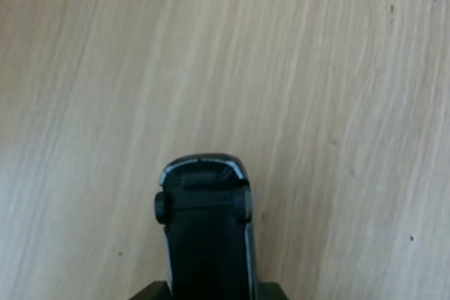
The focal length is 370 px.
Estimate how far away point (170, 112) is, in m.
0.141
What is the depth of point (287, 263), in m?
0.133
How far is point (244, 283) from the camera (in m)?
0.110
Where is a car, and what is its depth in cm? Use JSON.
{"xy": [204, 240], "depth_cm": 11.0}
